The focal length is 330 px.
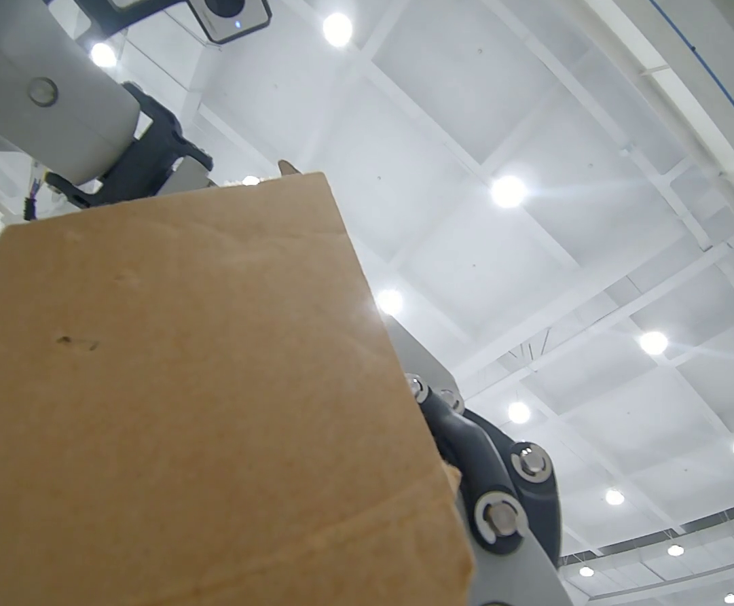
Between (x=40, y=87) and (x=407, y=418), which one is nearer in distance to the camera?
(x=407, y=418)

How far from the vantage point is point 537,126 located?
4.060 metres

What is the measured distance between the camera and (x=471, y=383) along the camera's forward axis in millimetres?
5895

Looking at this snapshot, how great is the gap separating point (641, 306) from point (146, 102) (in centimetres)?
563.1

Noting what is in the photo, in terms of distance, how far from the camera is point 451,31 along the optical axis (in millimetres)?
3968

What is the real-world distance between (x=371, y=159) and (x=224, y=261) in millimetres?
5347

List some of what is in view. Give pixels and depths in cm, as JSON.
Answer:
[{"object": "white panelled ceiling", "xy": [565, 138], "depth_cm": 400.2}]

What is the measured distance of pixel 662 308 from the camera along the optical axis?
4.126 metres

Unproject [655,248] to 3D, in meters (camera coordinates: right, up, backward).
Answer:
(3.691, 0.694, -3.894)

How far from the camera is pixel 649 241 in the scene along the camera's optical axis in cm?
391.0

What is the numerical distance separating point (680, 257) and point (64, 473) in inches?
221.62

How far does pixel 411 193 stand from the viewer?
16.431 feet

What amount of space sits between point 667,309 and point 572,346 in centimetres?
131.0

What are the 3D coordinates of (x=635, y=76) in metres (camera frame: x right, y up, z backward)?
(3.057, 2.585, -3.359)

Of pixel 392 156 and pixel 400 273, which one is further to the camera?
pixel 400 273

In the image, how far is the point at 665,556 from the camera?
4.972 metres

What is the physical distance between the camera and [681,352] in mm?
4139

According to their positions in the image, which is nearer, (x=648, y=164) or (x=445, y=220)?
(x=648, y=164)
